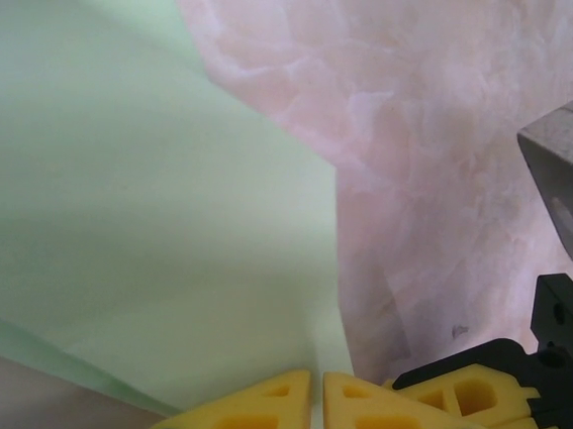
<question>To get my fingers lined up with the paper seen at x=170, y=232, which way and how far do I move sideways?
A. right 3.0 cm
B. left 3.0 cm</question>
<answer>B. left 3.0 cm</answer>
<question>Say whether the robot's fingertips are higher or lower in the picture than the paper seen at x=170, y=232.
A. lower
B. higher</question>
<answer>A. lower</answer>
